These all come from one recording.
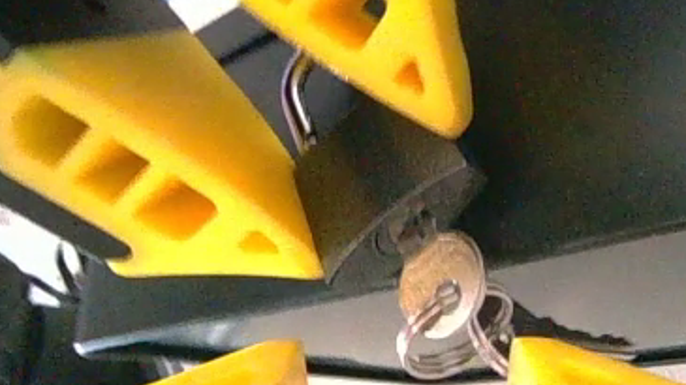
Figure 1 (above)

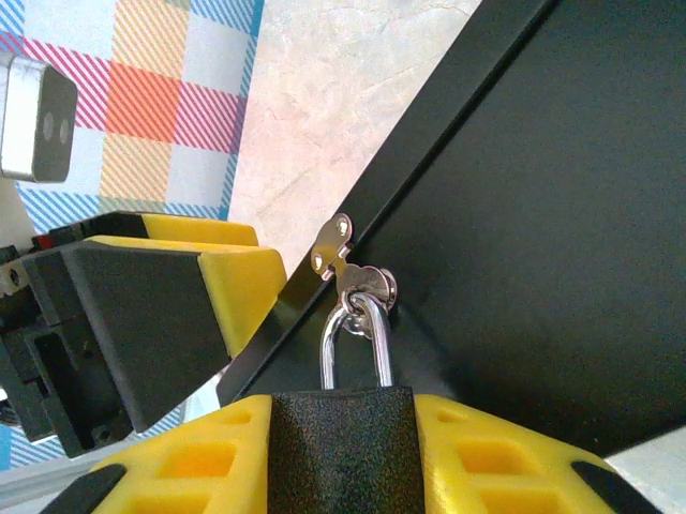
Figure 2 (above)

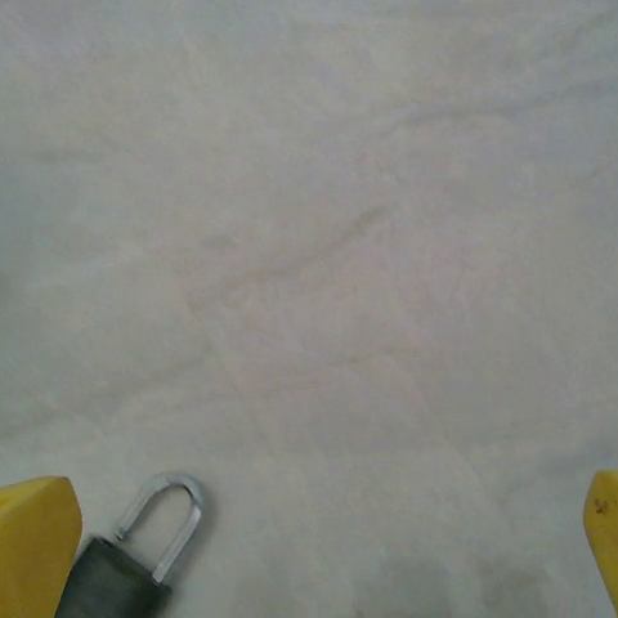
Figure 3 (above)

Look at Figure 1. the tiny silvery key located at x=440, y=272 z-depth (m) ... 0.115
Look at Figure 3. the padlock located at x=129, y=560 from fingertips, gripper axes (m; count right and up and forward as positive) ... (-0.063, -0.070, 0.041)
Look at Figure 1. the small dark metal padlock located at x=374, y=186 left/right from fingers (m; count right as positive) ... -0.005
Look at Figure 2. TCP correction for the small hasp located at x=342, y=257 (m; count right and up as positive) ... (0.000, 0.018)
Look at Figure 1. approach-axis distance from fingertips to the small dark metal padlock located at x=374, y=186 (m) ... 0.039
